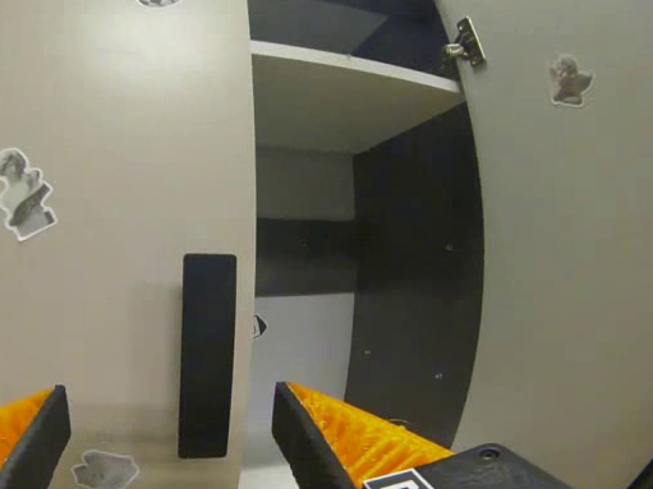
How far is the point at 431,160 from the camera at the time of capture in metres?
0.445

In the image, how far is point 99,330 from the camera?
20.4cm

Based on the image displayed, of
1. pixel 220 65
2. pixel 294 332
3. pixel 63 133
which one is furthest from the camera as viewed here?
pixel 294 332

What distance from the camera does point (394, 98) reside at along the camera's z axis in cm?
38.5

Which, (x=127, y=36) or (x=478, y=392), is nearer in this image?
(x=127, y=36)

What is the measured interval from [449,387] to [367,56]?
1.527 ft

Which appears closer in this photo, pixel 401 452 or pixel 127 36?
pixel 401 452

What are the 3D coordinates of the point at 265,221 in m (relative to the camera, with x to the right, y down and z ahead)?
(-0.081, -0.034, 0.536)

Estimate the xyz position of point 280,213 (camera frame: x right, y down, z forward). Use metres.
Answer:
(-0.061, -0.046, 0.545)

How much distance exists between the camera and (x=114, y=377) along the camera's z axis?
0.678ft

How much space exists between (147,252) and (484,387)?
0.327 meters

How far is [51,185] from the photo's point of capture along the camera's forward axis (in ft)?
0.630

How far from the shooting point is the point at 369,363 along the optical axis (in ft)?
1.798

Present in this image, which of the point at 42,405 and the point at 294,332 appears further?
the point at 294,332

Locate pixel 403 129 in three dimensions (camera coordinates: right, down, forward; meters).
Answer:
(0.101, -0.153, 0.479)

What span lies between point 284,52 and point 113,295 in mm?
240

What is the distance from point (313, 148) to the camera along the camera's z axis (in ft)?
1.831

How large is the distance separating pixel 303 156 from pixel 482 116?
0.278 metres

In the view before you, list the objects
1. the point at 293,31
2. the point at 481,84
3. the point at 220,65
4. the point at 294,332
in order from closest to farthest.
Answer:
1. the point at 220,65
2. the point at 481,84
3. the point at 293,31
4. the point at 294,332

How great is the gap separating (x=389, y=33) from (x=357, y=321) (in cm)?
43.9

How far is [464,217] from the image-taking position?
1.310 ft

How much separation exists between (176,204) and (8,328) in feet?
0.439

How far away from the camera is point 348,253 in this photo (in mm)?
590
